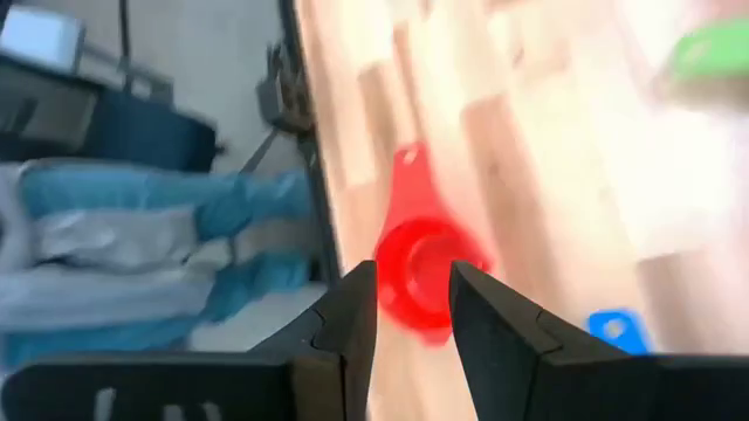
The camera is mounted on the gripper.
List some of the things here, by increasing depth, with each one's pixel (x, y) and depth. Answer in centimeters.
green plastic object: [719, 49]; 22.7 cm
blue plastic handle: [622, 329]; 23.2 cm
red measuring cup: [419, 241]; 29.2 cm
black metal clamp: [283, 98]; 34.8 cm

